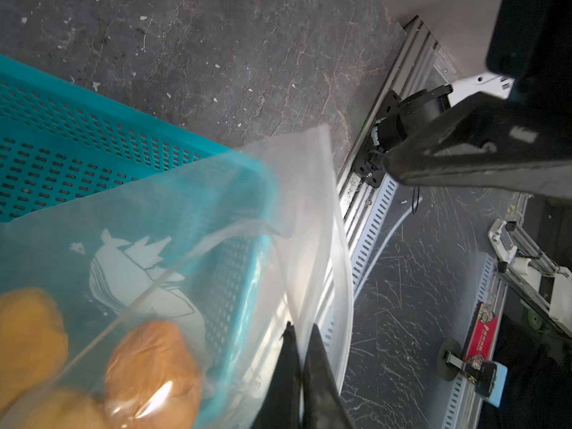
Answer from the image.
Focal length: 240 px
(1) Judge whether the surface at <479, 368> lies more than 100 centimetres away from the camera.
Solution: No
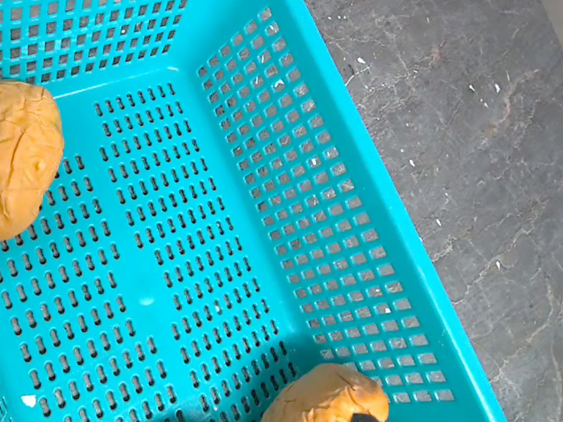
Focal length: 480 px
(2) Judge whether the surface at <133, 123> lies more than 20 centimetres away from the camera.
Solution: Yes
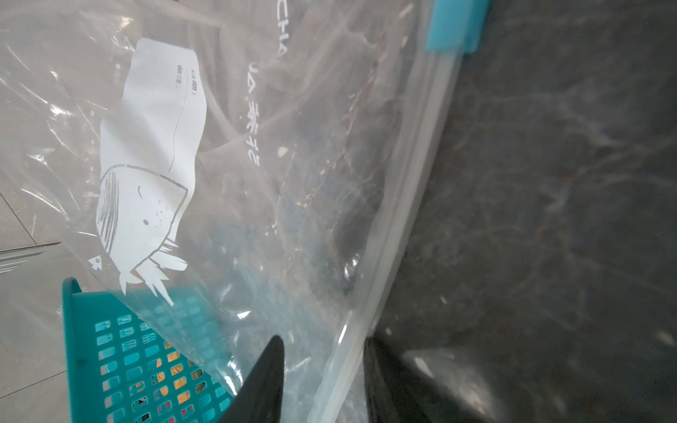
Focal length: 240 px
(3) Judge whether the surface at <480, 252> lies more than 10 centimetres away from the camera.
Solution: No
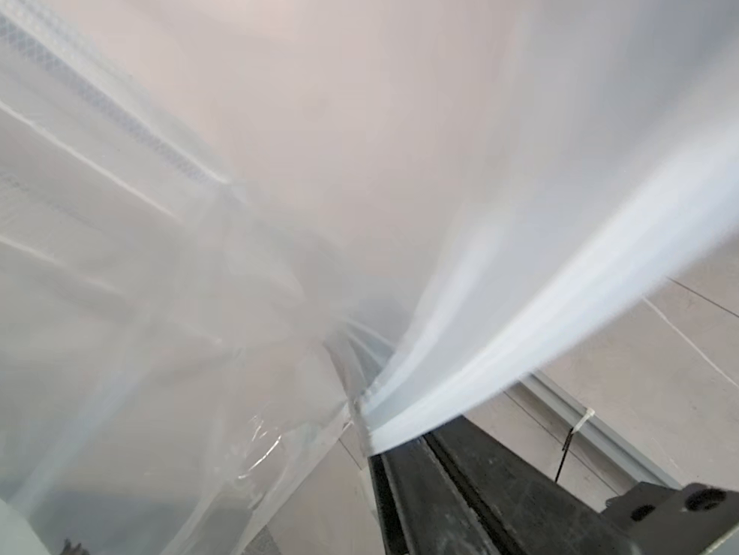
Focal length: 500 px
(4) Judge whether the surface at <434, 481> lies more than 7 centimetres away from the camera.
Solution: Yes
